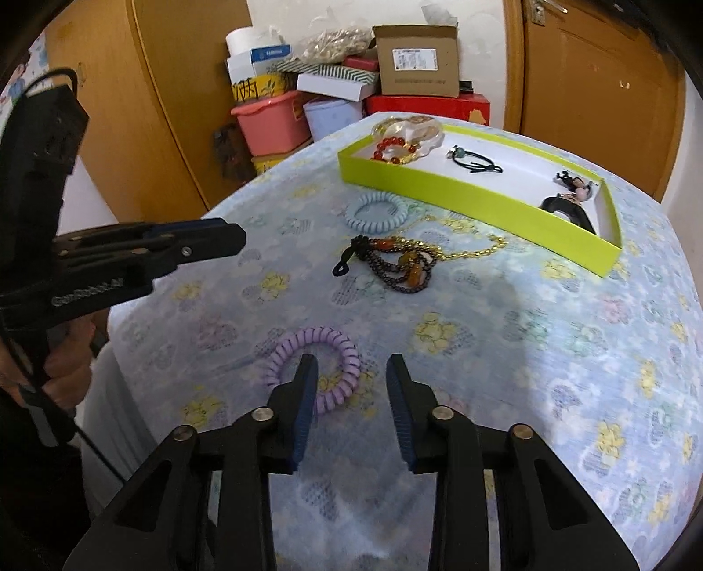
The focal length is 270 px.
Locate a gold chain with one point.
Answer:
(467,254)

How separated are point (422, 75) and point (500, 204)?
737mm

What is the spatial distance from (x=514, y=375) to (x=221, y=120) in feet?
3.322

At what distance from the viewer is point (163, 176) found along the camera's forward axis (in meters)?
0.620

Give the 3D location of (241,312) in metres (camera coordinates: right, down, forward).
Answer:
(-0.077, 0.012, 0.181)

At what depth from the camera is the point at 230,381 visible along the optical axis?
148 millimetres

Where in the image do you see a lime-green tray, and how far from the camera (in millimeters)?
(475,193), 189 millimeters

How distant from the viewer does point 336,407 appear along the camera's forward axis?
0.429 feet

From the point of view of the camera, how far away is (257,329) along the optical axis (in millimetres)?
170

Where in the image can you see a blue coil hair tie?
(377,212)

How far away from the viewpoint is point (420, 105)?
0.673 metres

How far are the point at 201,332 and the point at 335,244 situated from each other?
0.402ft

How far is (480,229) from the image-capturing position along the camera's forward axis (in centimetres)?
20.0

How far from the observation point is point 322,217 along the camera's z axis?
0.774 feet

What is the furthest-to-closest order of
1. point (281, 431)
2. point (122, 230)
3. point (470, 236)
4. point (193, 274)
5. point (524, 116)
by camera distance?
point (524, 116), point (193, 274), point (470, 236), point (122, 230), point (281, 431)

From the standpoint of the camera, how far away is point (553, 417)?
4.08 inches

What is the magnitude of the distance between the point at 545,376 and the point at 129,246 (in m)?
0.220

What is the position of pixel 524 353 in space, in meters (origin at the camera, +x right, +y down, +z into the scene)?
(0.101, 0.034, 0.131)

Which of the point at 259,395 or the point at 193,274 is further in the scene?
the point at 193,274

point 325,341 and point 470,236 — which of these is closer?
point 325,341

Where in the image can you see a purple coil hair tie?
[317, 367]
